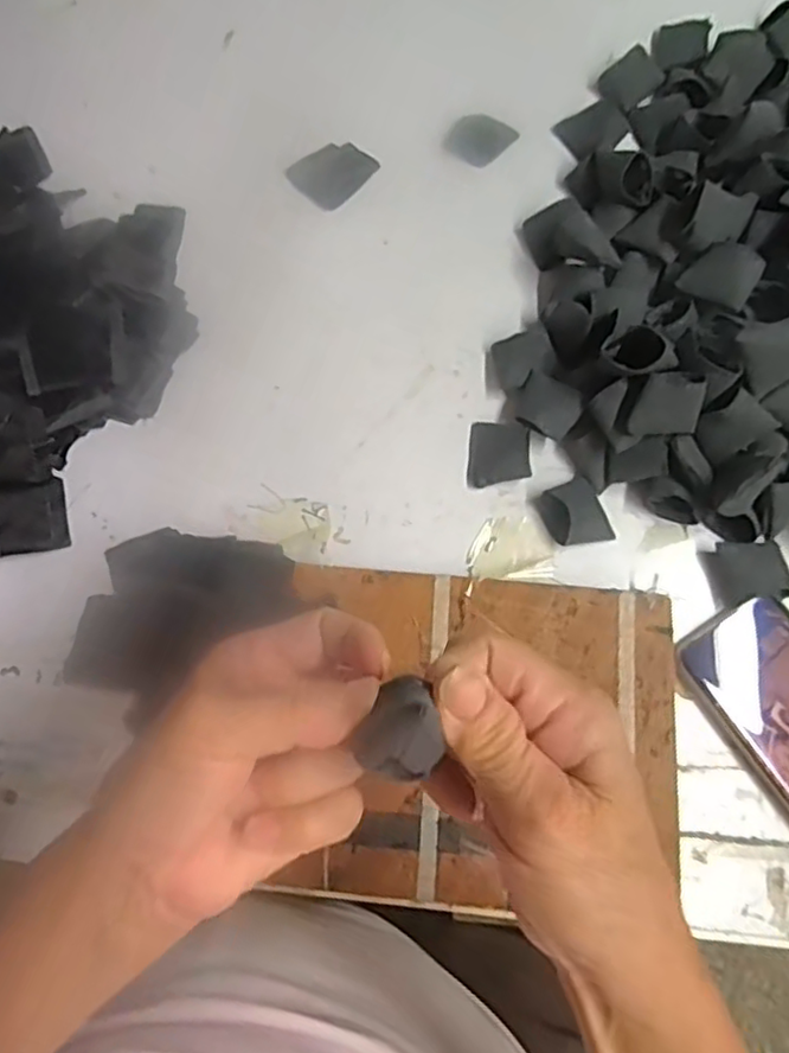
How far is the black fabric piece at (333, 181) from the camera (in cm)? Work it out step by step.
Edge pixels: (305, 197), (356, 146)
Actual size: about 5.3 cm
Size in the image = sqrt((356 - 305)^2 + (197 - 146)^2) = 72 px
Focal length: about 730 px
Distance from the camera = focal length * actual size / size in the image = 730 * 5.3 / 72 = 53.7 cm
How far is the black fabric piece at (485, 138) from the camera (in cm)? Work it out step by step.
Edge pixels: (453, 123), (503, 153)
Actual size: about 4.3 cm
Size in the image = sqrt((503 - 453)^2 + (153 - 123)^2) = 58 px
Distance from the camera = focal length * actual size / size in the image = 730 * 4.3 / 58 = 54.1 cm
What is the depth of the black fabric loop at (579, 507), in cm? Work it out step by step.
Edge pixels: (574, 476), (603, 542)
Actual size: about 4.4 cm
Size in the image = sqrt((603 - 574)^2 + (542 - 476)^2) = 72 px
Distance from the camera = focal length * actual size / size in the image = 730 * 4.4 / 72 = 44.6 cm
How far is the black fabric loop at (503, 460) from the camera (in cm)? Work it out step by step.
Edge pixels: (490, 422), (490, 487)
Actual size: about 4.2 cm
Size in the image = 487 - 422 = 65 px
Distance from the camera = focal length * actual size / size in the image = 730 * 4.2 / 65 = 47.2 cm
